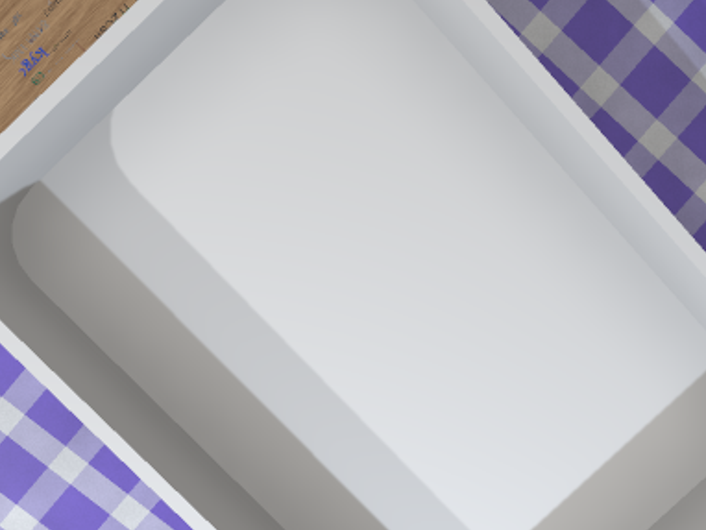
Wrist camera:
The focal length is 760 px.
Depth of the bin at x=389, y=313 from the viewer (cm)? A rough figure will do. 33 centimetres.
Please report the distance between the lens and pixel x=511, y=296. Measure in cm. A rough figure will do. 33 centimetres.
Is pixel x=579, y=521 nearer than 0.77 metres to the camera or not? Yes.
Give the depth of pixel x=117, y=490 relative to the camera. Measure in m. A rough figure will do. 0.33 metres.
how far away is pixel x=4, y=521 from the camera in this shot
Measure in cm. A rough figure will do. 33 centimetres.
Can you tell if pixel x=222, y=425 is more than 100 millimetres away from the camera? Yes.
